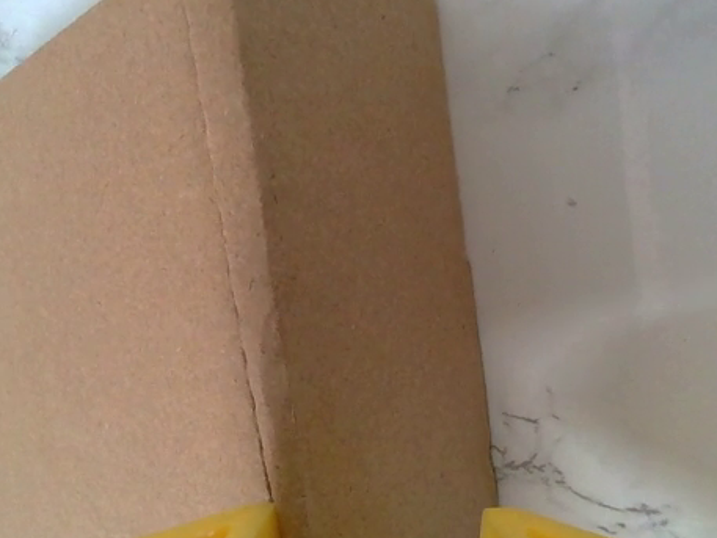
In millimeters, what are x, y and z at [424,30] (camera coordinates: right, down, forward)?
(12, -43, 112)

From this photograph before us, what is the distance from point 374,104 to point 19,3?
304 millimetres

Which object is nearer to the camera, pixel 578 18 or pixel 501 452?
pixel 578 18

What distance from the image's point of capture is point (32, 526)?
16.0 cm

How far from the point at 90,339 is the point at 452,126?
0.08 meters

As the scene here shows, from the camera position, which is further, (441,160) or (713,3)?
(441,160)

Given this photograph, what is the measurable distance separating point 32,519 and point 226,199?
4.87 inches

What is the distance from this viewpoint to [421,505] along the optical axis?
10.1cm

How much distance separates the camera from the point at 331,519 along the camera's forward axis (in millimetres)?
88

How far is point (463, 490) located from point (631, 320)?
0.141 ft

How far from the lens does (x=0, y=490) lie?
17.4 cm

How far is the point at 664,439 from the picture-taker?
0.09 meters

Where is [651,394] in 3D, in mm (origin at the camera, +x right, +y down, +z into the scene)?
(46, 20, 94)

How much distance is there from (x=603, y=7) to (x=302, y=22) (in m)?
0.04

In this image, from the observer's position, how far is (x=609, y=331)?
0.324 ft

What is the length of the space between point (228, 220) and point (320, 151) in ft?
0.06

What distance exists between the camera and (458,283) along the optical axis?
0.12m

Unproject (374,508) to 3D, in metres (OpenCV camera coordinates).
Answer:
(0.002, 0.037, 0.093)

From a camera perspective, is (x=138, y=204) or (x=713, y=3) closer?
(x=713, y=3)

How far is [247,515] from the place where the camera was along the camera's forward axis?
83 mm

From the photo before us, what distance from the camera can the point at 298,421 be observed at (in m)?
0.09
